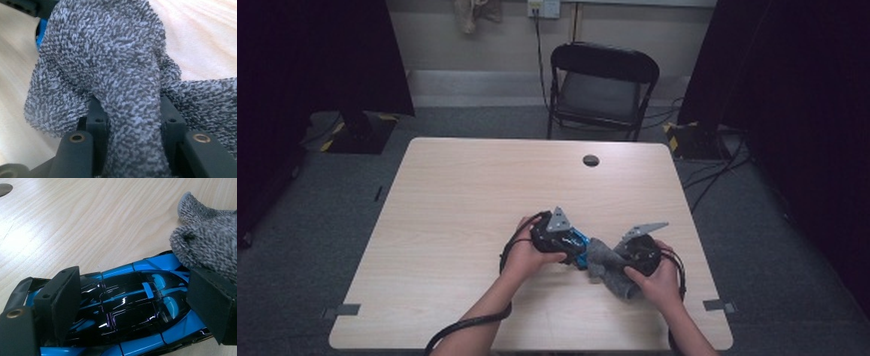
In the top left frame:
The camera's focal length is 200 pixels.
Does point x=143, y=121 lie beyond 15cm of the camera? No
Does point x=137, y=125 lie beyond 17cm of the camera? No
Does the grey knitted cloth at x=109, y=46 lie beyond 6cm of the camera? Yes
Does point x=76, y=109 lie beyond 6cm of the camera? Yes
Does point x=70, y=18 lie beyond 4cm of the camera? Yes
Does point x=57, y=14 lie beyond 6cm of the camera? Yes
